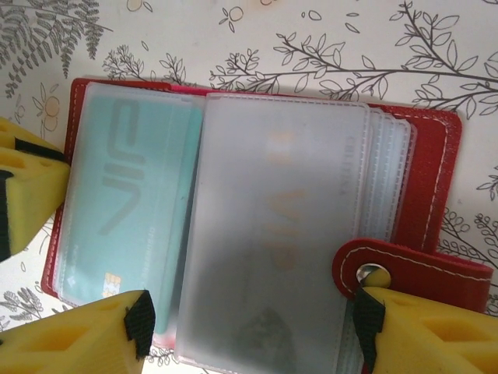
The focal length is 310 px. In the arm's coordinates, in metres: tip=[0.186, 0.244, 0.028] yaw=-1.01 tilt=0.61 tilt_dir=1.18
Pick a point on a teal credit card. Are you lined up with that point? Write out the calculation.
Teal credit card: at (130, 187)
Going straight down, the gripper lands at: (263, 295)
Offset right in the image ~ -0.055 m
Offset up in the image ~ 0.038 m
Image right, in the arm's axes = (cos(yaw), sin(yaw)) = (cos(-1.01), sin(-1.01)) = (0.532, -0.847)
Image up, in the arm's axes = (-sin(yaw), cos(yaw)) = (0.847, 0.532)
Move = offset right * image right + offset up * image up = -0.055 * (0.532, -0.847) + 0.038 * (0.847, 0.532) = (0.003, 0.067) m
New position = tip + move = (0.186, 0.244) + (0.003, 0.067) = (0.189, 0.311) m
Length of the move = sqrt(0.003**2 + 0.067**2) = 0.067 m
Lined up (within 0.02 m)? 0.067 >= 0.02, so no
